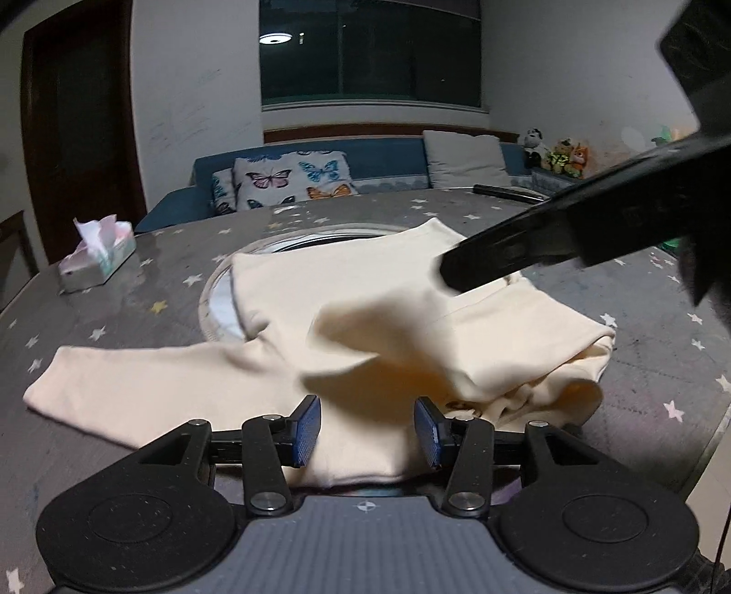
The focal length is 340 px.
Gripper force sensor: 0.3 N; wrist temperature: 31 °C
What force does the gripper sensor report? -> 0.3 N
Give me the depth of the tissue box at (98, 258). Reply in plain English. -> The camera is 0.35 m from the tissue box at (98, 258).
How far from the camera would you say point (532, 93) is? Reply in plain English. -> That's 2.07 m.
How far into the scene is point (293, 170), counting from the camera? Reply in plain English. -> Approximately 1.53 m.
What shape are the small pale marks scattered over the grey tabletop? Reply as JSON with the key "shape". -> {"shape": "star"}
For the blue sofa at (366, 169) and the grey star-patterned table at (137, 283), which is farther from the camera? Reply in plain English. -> The blue sofa.
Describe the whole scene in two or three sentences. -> A black gripper with two blue-tipped fingers faces a crumpled cream cloth spread over a grey table, and a blurry black arm reaches in from the right. A tissue box sits on the left of the table. Behind it are a blue sofa with cushions and soft toys, a dark window and a dark wooden door.
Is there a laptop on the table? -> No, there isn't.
